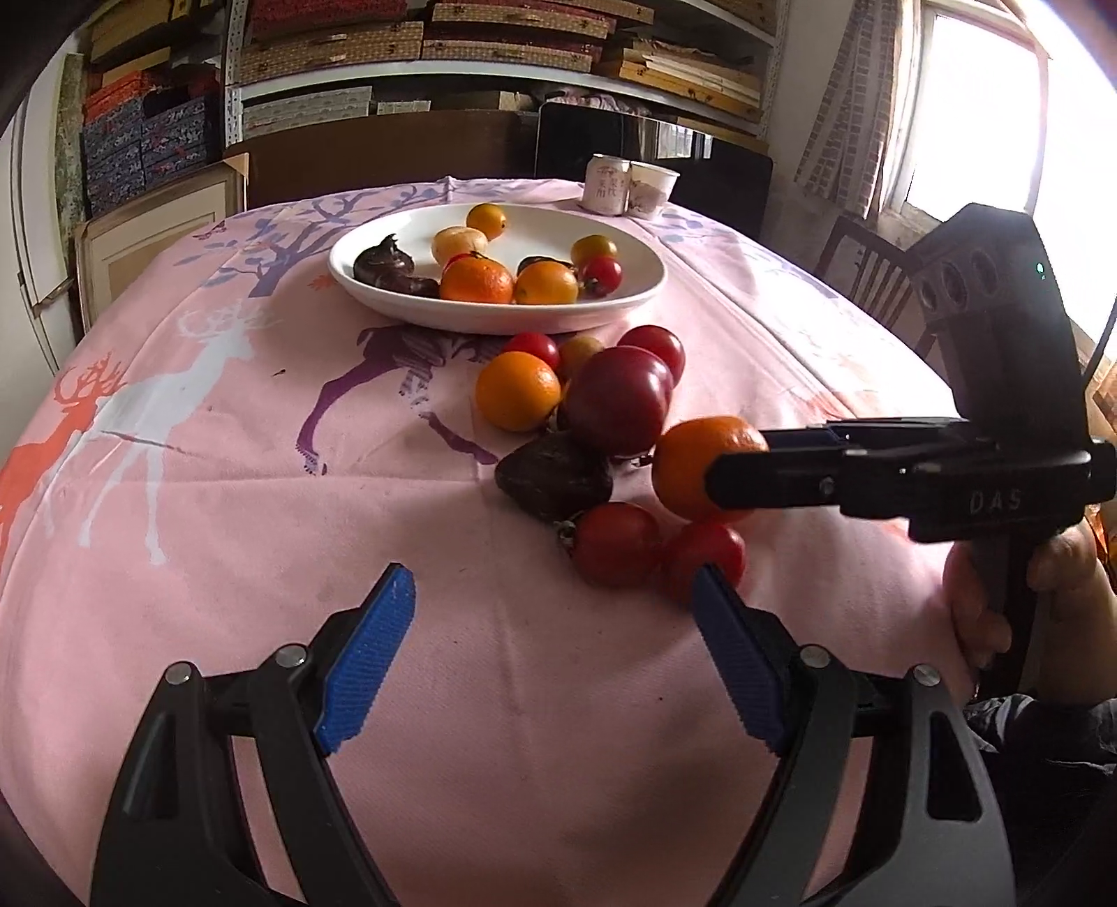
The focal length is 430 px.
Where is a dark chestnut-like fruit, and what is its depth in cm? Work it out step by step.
Pixel: (554, 478)
Edge pixels: (510, 498), (602, 455)
Apparent size = √((602 − 510)² + (498 − 455)²) = 102 px
Actual size ≈ 3.8 cm
Depth = focal length × actual size ÷ apparent size = 430 × 3.8 ÷ 102 = 16.0 cm
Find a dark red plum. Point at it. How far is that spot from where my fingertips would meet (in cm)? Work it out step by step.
Where the fingertips would meet: at (551, 571), depth ≈ 13.1 cm
Dark red plum: at (618, 402), depth ≈ 14.3 cm
Forward = object depth − fingertip depth = 14.3 − 13.1 = 1.2 cm
Right of the fingertips ≈ 2.3 cm
Down from the fingertips ≈ -5.4 cm
Total distance = √(forward² + right² + down²) = √(1.2² + 2.3² + (-5.4)²) = 6.0 cm
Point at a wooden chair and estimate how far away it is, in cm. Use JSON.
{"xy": [866, 266], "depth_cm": 73.6}
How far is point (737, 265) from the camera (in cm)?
44.3
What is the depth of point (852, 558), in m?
0.16
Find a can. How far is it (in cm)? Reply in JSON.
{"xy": [604, 183], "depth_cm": 51.6}
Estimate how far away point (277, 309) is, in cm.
26.1
